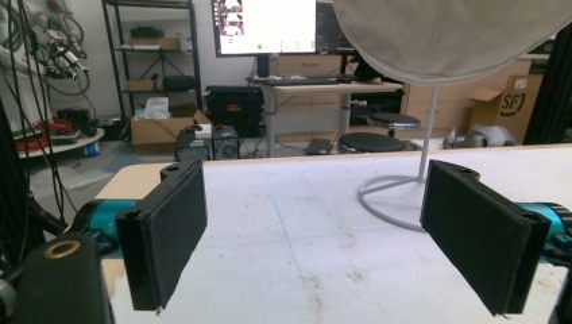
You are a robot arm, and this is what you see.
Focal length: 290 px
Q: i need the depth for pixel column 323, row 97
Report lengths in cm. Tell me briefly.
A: Pixel column 323, row 97 has a depth from the camera of 258.5 cm.
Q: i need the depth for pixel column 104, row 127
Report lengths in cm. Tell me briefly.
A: Pixel column 104, row 127 has a depth from the camera of 270.8 cm.
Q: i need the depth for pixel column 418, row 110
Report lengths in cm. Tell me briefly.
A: Pixel column 418, row 110 has a depth from the camera of 292.3 cm.
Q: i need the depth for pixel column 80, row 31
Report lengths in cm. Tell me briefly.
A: Pixel column 80, row 31 has a depth from the camera of 265.6 cm.
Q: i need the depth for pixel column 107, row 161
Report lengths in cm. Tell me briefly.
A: Pixel column 107, row 161 has a depth from the camera of 225.9 cm.
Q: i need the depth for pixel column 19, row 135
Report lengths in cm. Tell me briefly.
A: Pixel column 19, row 135 has a depth from the camera of 209.0 cm.
